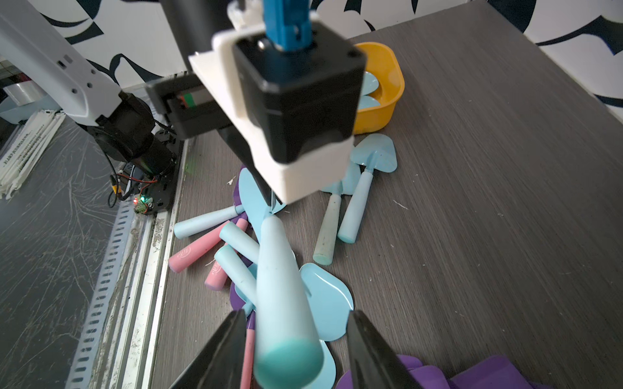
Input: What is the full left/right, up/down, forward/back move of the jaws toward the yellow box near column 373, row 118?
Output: 11.6 centimeters to the right / 3.6 centimeters up / 30.7 centimeters forward
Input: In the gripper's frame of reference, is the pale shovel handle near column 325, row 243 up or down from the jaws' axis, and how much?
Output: 9.0 centimeters down
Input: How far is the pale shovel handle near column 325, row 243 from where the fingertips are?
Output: 19.1 centimeters
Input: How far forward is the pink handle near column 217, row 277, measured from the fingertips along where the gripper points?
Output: 15.6 centimeters
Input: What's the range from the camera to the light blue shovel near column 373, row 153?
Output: 33.9 centimeters
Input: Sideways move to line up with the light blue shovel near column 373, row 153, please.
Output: 11.1 centimeters to the right
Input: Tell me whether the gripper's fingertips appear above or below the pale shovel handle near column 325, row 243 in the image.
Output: below
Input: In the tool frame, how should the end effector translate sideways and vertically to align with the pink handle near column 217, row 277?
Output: 11.4 centimeters to the left / 13.7 centimeters down
